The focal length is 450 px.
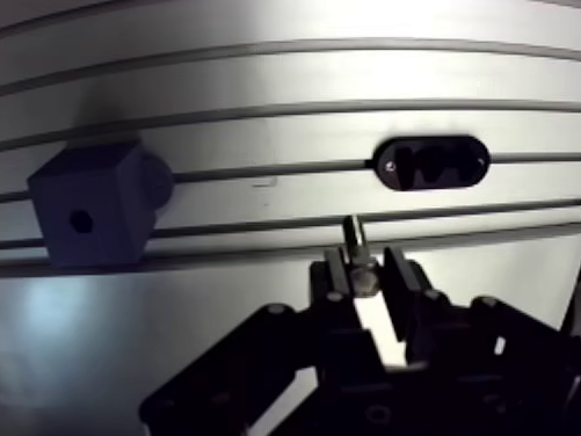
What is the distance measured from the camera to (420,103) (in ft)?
1.146

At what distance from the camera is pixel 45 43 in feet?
0.987

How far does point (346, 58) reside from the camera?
0.325 metres

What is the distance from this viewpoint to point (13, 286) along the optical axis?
38.8 cm

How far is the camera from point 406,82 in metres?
0.335

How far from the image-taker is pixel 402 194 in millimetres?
378

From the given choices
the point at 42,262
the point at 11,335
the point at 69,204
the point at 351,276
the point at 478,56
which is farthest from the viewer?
the point at 11,335

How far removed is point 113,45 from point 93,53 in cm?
1.8

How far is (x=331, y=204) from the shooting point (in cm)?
37.9

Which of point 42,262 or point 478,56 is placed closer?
point 478,56

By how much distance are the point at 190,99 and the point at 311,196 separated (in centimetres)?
12.8

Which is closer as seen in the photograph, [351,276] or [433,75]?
[351,276]

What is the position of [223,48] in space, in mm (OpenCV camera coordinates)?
(-52, -131, 324)

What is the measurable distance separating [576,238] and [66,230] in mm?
475

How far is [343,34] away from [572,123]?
23.6 cm

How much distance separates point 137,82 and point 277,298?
227mm

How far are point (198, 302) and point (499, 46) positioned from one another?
355mm

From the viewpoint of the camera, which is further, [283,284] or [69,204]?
[283,284]

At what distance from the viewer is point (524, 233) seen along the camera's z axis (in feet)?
1.308

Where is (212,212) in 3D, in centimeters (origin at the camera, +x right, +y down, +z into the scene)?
(-6.6, -0.4, 37.6)

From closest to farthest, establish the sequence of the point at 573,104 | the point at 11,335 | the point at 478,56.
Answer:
the point at 478,56, the point at 573,104, the point at 11,335

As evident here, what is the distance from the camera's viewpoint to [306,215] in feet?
1.254

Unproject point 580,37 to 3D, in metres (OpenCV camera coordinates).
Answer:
(0.264, -0.165, 0.318)
